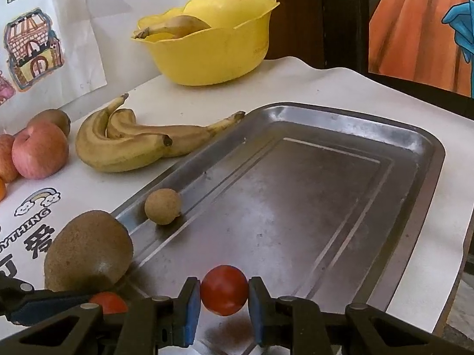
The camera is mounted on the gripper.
Viewing this image upside down (turned, not mirrored), which side of the brown kiwi is the small tan round fruit at pixel (162, 206) on, right or left? Left.
If the photo were rotated 90 degrees clockwise, would the brown kiwi appear below or above the small tan round fruit at pixel (162, 206)? Above.
